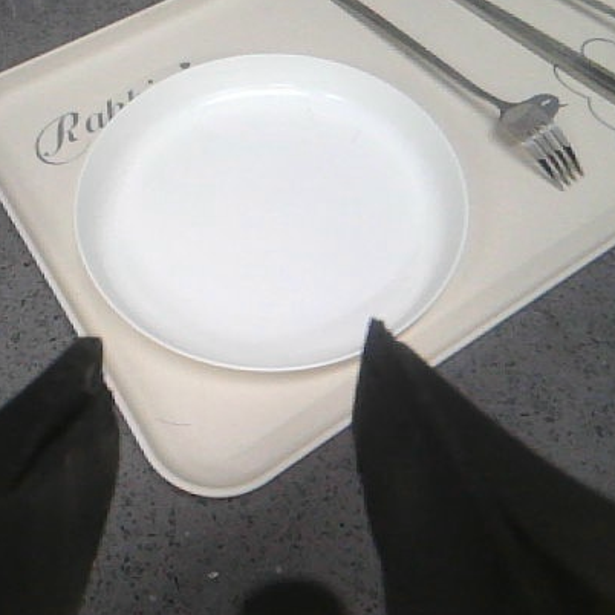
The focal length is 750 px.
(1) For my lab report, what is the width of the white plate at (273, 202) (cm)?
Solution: 18.2
